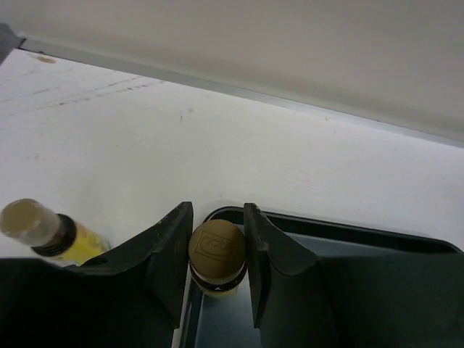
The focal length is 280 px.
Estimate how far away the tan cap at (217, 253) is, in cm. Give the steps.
Physical size: about 2.8 cm
Opposite edges: (217, 220), (217, 283)
Apparent size = 283 - 220 = 63 px
Depth = focal length * physical size / apparent size = 280 * 2.8 / 63 = 12.4 cm
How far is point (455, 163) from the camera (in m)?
0.441
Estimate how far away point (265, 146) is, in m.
0.414
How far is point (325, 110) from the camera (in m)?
0.457
